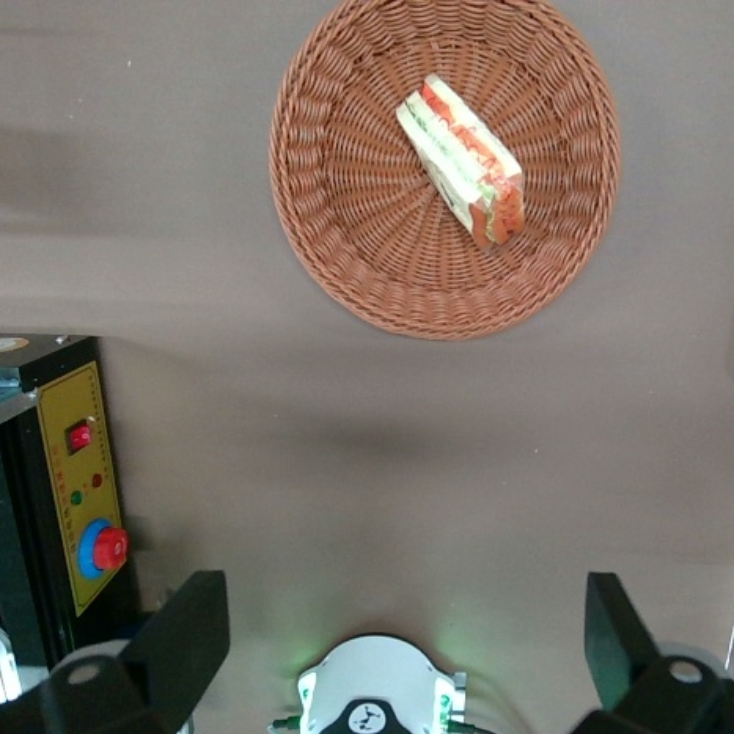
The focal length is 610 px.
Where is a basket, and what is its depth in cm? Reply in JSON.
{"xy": [370, 228], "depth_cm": 56.3}
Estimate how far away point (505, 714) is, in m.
0.757
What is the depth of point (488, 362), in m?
0.616
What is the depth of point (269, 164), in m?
0.503
